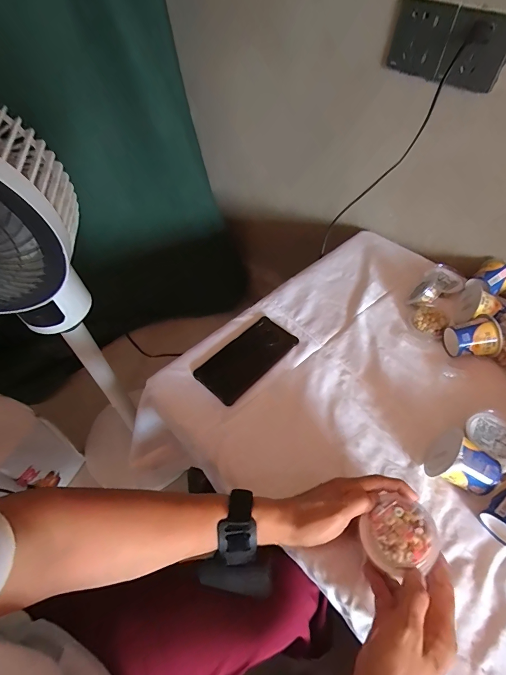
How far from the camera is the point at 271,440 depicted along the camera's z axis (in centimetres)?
44.4

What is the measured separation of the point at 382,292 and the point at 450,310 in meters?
0.126

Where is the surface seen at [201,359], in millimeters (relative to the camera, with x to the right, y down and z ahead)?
(-76, 35, 525)

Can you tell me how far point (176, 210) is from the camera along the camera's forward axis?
4.625 ft

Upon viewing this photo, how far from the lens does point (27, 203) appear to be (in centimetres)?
29.0

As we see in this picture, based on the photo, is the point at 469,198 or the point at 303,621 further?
the point at 469,198

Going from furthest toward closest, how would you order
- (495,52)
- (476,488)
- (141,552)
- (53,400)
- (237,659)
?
(53,400)
(495,52)
(476,488)
(237,659)
(141,552)

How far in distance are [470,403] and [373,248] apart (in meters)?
0.380

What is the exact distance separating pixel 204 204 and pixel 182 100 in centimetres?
40.9

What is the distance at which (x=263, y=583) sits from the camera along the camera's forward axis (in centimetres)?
33.1

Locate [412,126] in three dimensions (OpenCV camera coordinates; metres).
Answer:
(0.285, -0.374, 0.632)

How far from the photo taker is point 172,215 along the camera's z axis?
1.406 metres

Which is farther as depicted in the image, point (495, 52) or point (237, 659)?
point (495, 52)

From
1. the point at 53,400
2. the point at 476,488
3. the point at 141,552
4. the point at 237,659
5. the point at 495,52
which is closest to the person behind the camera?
the point at 141,552

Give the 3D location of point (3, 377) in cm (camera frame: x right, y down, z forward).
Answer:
(-73.1, 12.0, 104.1)

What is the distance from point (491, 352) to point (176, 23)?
3.325 feet

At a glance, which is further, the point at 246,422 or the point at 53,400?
the point at 53,400

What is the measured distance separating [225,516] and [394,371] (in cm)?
34.8

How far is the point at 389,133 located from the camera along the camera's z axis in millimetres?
679

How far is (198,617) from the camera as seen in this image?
0.380 metres

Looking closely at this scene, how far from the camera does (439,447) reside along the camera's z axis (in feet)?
1.451

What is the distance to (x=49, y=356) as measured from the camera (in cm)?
106.2

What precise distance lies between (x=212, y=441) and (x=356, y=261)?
477 mm
